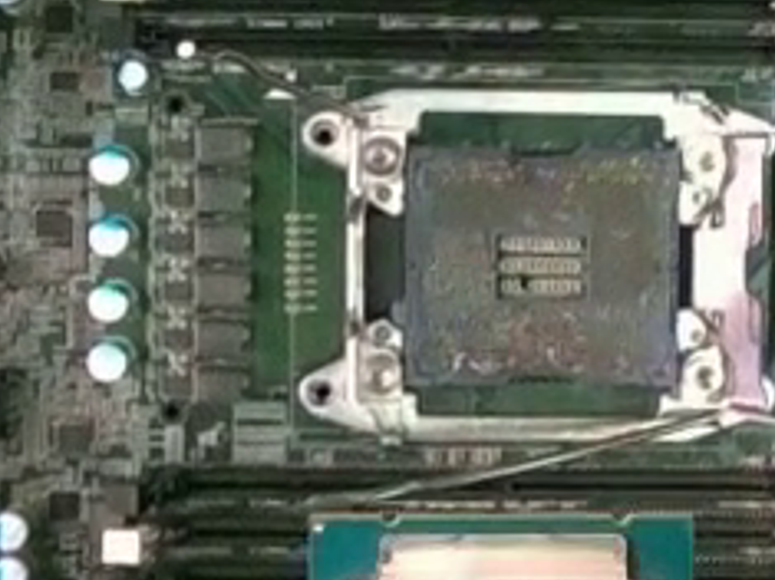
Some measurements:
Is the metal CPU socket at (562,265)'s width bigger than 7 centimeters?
no

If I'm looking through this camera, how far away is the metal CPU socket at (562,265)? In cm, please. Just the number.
28

